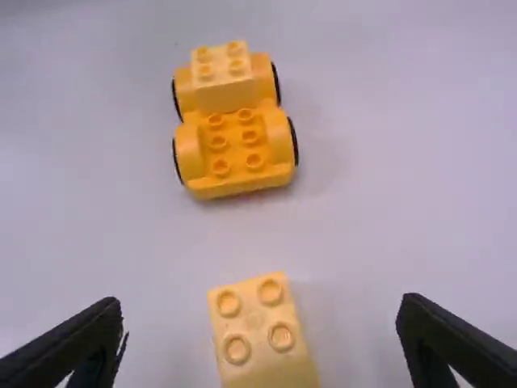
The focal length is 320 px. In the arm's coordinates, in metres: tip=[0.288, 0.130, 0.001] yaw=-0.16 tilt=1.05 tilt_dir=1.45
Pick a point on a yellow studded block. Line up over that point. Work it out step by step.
Yellow studded block: pixel (261, 347)
Where the gripper would land: (265, 328)
Gap right in the image ≈ -0.001 m
Gap up in the image ≈ -0.006 m
Image right, in the arm's axes = (cos(yaw), sin(yaw)) = (cos(-0.16), sin(-0.16)) = (0.987, -0.159)
Image up, in the arm's axes = (-sin(yaw), cos(yaw)) = (0.159, 0.987)
Move = gap right × image right + gap up × image up = -0.001 × (0.987, -0.159) + (-0.006) × (0.159, 0.987) = (-0.002, -0.006) m
Target = tip + move = (0.288, 0.130) + (-0.002, -0.006) = (0.286, 0.124) m
Distance to move = √((-0.002)² + (-0.006)²) = 0.006 m
Already lined up (within 0.02 m)? 0.006 < 0.02, so yes
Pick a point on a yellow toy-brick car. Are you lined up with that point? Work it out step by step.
Yellow toy-brick car: pixel (234, 141)
Where the gripper would land: (265, 328)
Gap right in the image ≈ -0.014 m
Gap up in the image ≈ 0.090 m
Image right, in the arm's axes = (cos(yaw), sin(yaw)) = (cos(-0.16), sin(-0.16)) = (0.987, -0.159)
Image up, in the arm's axes = (-sin(yaw), cos(yaw)) = (0.159, 0.987)
Move = gap right × image right + gap up × image up = -0.014 × (0.987, -0.159) + 0.090 × (0.159, 0.987) = (0.000, 0.091) m
Target = tip + move = (0.288, 0.130) + (0.000, 0.091) = (0.288, 0.221) m
Distance to move = √(0.000² + 0.091²) = 0.091 m
Lined up (within 0.02 m)? 0.091 ≥ 0.02, so no
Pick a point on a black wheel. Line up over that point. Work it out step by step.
Black wheel: pixel (293, 132)
Where the gripper would land: (265, 328)
Gap right in the image ≈ 0.016 m
Gap up in the image ≈ 0.095 m
Image right, in the arm's axes = (cos(yaw), sin(yaw)) = (cos(-0.16), sin(-0.16)) = (0.987, -0.159)
Image up, in the arm's axes = (-sin(yaw), cos(yaw)) = (0.159, 0.987)
Move = gap right × image right + gap up × image up = 0.016 × (0.987, -0.159) + 0.095 × (0.159, 0.987) = (0.031, 0.091) m
Target = tip + move = (0.288, 0.130) + (0.031, 0.091) = (0.319, 0.221) m
Distance to move = √(0.031² + 0.091²) = 0.096 m
Already lined up (within 0.02 m)? 0.096 ≥ 0.02, so no
